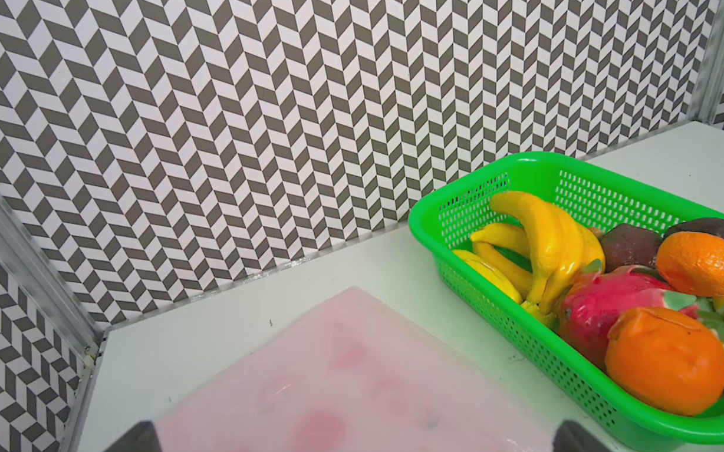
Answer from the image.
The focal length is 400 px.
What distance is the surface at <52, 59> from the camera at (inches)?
Around 18 inches.
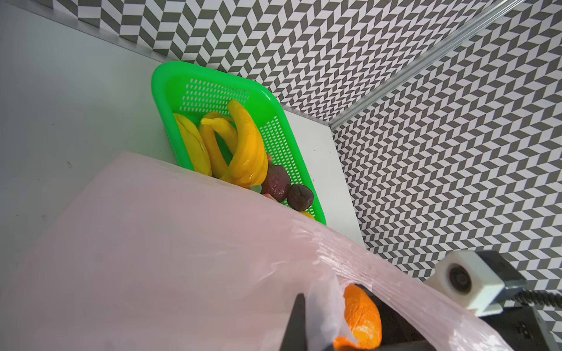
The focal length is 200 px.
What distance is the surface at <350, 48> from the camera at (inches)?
Around 21 inches.
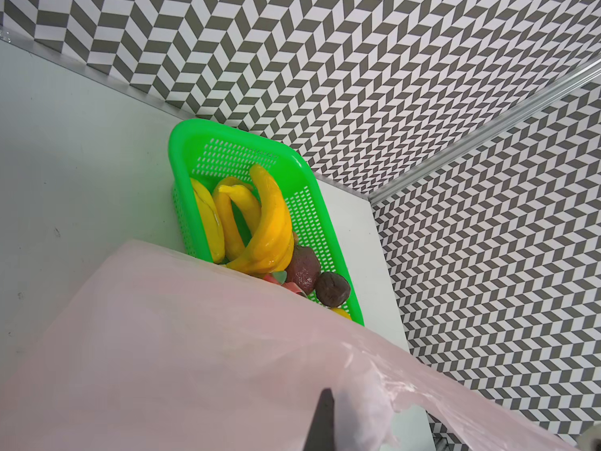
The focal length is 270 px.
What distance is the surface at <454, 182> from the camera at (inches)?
Around 30 inches.
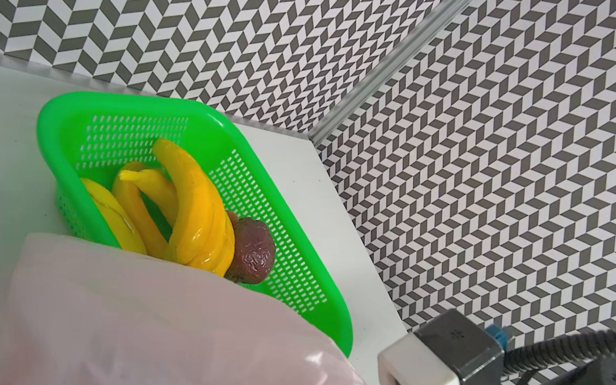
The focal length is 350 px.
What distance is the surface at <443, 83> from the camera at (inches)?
Around 32 inches.
